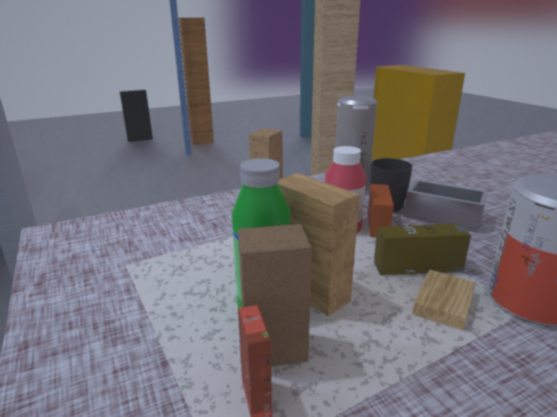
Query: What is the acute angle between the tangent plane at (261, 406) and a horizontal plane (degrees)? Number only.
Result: 90
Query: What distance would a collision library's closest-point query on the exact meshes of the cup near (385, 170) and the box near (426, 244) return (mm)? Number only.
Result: 114
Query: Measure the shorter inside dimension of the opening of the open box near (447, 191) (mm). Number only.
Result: 39
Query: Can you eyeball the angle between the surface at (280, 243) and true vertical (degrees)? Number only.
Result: 90
